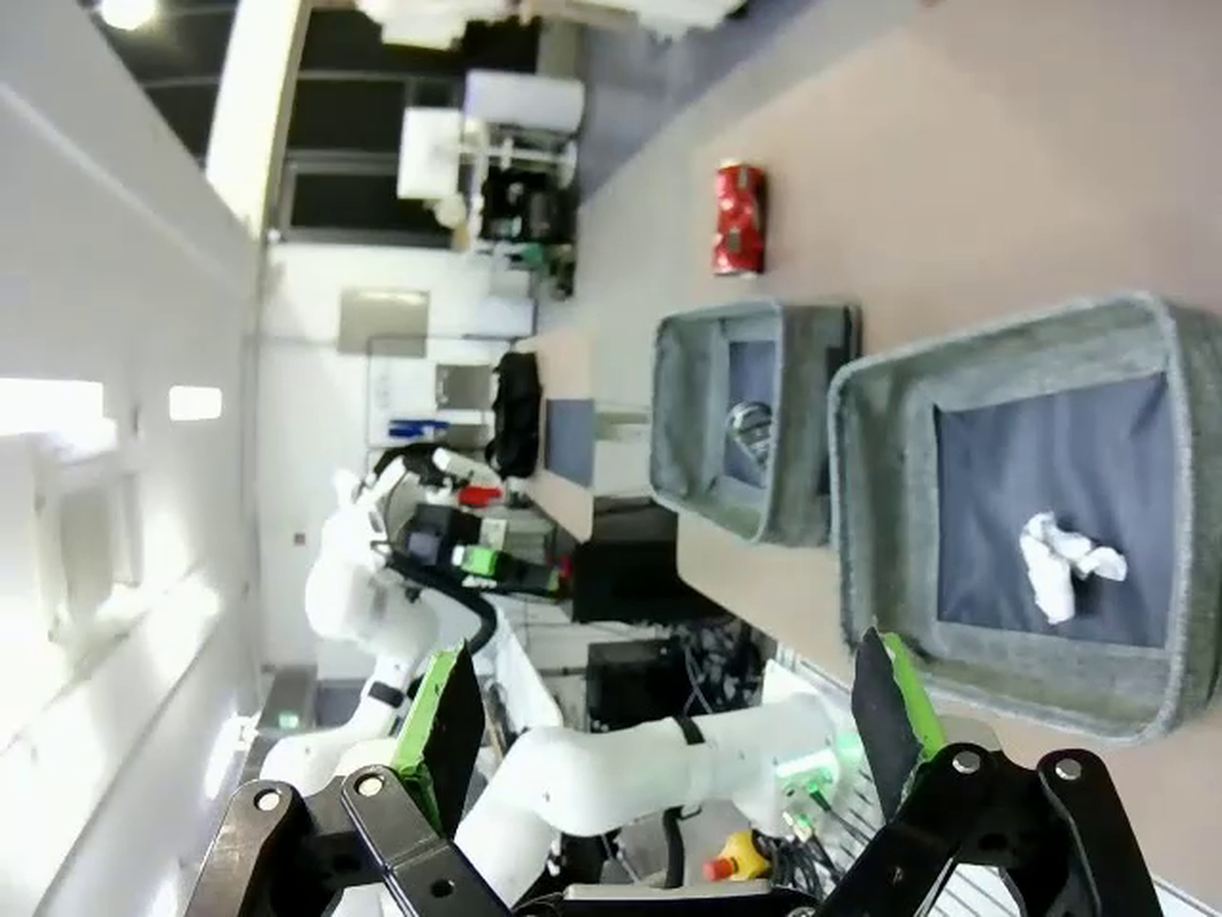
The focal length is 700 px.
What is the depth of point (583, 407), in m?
2.003
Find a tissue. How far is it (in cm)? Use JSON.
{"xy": [1066, 562], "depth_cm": 34.5}
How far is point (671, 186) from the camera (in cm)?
321.3
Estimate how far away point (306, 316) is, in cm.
549.0
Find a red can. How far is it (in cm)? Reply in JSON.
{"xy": [739, 214], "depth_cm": 73.0}
